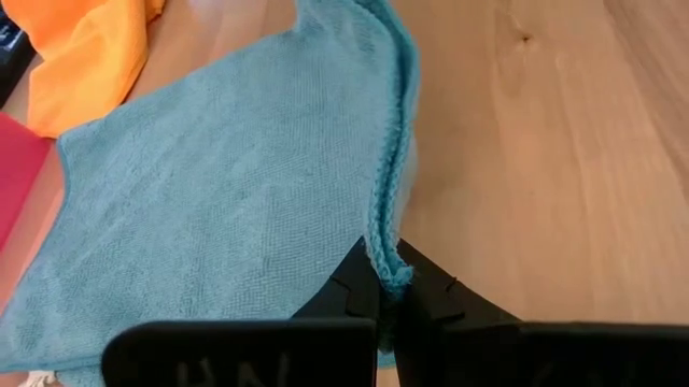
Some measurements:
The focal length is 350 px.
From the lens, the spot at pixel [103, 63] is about 0.329m away.
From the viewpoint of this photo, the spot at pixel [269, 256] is 0.156m away.
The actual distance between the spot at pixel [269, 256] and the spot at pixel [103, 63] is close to 0.305m.
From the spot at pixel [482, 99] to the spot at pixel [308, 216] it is 0.091m.
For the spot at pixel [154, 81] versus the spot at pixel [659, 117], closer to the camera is the spot at pixel [659, 117].
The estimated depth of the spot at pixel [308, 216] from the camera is 0.157m.
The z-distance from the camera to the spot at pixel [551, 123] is 0.132m.
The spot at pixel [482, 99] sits 0.149m from the camera.
